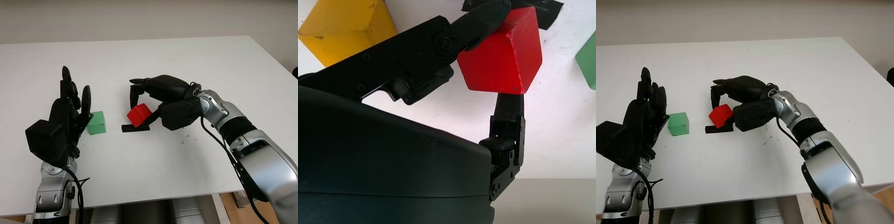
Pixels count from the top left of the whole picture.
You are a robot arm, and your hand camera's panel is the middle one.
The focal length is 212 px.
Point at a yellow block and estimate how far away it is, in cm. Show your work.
Pixel: (343, 25)
Endpoints: (302, 42), (385, 4)
Apparent size = √((385 − 302)² + (42 − 4)²) = 91 px
Actual size ≈ 6.2 cm
Depth = focal length × actual size / apparent size = 212 × 6.2 / 91 = 14.4 cm
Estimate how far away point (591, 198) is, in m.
0.846
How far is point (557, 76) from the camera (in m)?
0.270
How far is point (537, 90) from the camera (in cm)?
29.2
